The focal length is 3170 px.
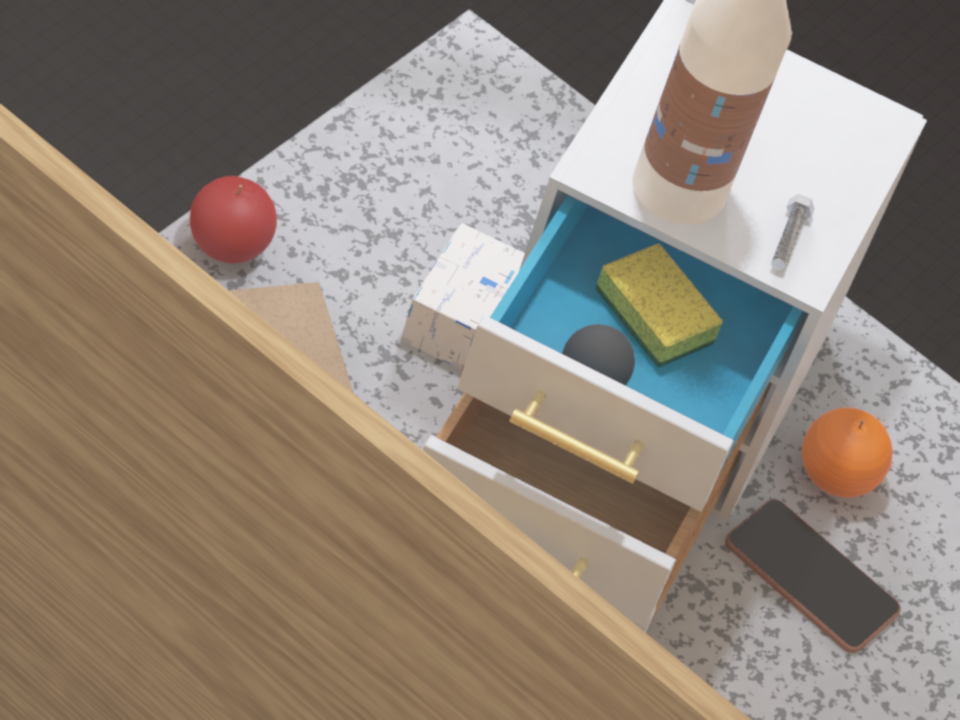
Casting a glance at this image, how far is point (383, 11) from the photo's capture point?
420.6 cm

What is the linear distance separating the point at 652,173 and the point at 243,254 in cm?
41.7

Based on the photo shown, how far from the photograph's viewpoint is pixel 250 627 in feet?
7.119

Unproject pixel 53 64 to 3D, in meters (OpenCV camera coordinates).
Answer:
(-0.542, -0.376, 4.032)

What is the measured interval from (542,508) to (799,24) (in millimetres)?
2072

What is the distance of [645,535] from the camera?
249.5 centimetres

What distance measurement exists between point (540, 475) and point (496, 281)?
23.9cm

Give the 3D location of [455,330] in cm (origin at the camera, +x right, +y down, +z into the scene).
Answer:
(-2.1, -2.5, 266.2)

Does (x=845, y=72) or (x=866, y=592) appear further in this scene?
(x=845, y=72)

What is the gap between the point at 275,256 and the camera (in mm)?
2730

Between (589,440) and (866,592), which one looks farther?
(866,592)

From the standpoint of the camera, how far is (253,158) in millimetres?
4002

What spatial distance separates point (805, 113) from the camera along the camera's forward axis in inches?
100.72

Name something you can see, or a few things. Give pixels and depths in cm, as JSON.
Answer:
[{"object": "box", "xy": [460, 294], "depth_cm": 267.0}, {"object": "bolt", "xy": [788, 238], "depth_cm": 245.0}]

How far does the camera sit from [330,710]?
215.9 cm

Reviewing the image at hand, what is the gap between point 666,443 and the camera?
7.768 feet

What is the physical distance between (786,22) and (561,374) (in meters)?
0.309

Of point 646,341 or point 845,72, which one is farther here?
point 845,72
